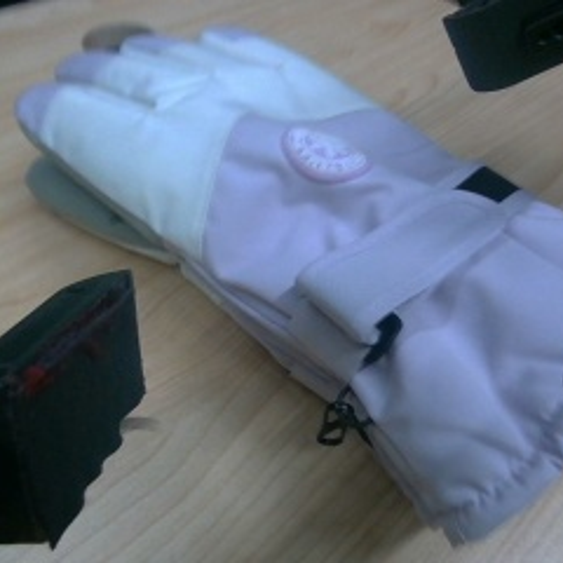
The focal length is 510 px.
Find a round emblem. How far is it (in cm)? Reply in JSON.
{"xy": [329, 160], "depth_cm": 16.8}
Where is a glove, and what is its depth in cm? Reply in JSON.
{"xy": [395, 266], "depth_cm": 14.3}
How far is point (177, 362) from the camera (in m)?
0.201
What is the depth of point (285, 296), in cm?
15.7
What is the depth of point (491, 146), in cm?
30.3
